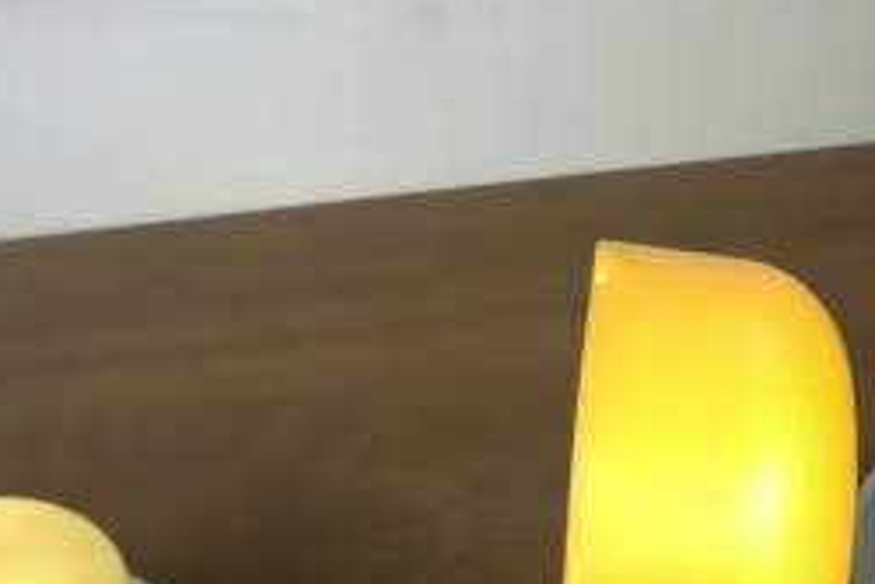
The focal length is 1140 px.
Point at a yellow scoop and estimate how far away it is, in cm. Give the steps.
Position in the image: (708, 536)
Edge pixels: (567, 537), (849, 560)
Apparent size = √((849 − 567)² + (560 − 537)²) = 283 px
Real size ≈ 2.5 cm
Depth = focal length × real size / apparent size = 1140 × 2.5 / 283 = 10.1 cm
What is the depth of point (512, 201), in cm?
60.9
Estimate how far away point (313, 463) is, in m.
0.479
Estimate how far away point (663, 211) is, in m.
0.594
